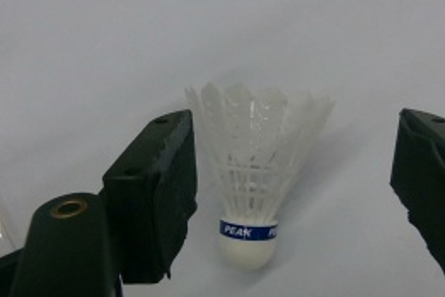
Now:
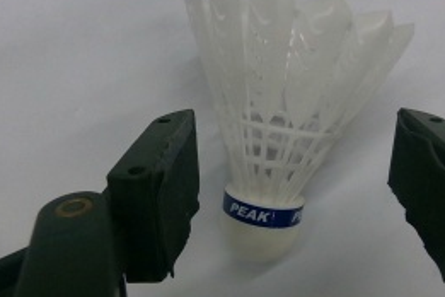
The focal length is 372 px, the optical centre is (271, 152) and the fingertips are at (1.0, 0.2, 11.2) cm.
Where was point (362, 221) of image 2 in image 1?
[327, 238]
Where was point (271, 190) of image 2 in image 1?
[252, 214]
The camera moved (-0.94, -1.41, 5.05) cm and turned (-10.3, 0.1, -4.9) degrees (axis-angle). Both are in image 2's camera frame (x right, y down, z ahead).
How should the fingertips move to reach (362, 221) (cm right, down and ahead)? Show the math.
Same point in image 1: (327, 238)
Lens distortion: small
Corrected for the turn = (327, 238) rotated by (10.3, -0.1, 4.9) degrees = (320, 174)
Disparity in y = 174 − 221 = -47 px
Pixels from centre = 174 − 152 = 22 px
Depth = (focal length × move down − pixels from centre × move ahead) ÷ disparity = (372 × (-1.41) − 22 × 5.05) ÷ (-47) = (-524.52 − 111.1) ÷ (-47) = -635.62 ÷ (-47) = 13.5 cm
Right of the camera = (x − centre x) × depth ÷ focal length = (362 − 271) × 13.5 ÷ 372 = 3.3 cm
Down from the camera = (y − centre y) × depth ÷ focal length = (221 − 152) × 13.5 ÷ 372 = 2.5 cm
Offset = (right, down, depth) − fingertips = (3.3, 2.5, 13.5) − (1.0, 0.2, 11.2) = (2.3, 2.3, 2.3) cm
Is that point where the fingertips would close? no
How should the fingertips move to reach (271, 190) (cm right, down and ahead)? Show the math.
Same point in image 1: (252, 214)
Lens distortion: small
Corrected for the turn = (252, 214) rotated by (10.3, -0.1, 4.9) degrees = (249, 145)
Disparity in y = 145 − 190 = -45 px
Pixels from centre = 145 − 152 = -7 px
Depth = (focal length × move down − pixels from centre × move ahead) ÷ disparity = (372 × (-1.41) − (-7) × 5.05) ÷ (-45) = (-524.52 − (-35.35)) ÷ (-45) = -489.17 ÷ (-45) = 10.9 cm
Right of the camera = (x − centre x) × depth ÷ focal length = (271 − 271) × 10.9 ÷ 372 = 0.0 cm
Down from the camera = (y − centre y) × depth ÷ focal length = (190 − 152) × 10.9 ÷ 372 = 1.1 cm
Offset = (right, down, depth) − fingertips = (0.0, 1.1, 10.9) − (1.0, 0.2, 11.2) = (-1.0, 0.9, -0.3) cm
Is that point where the fingertips would close? yes
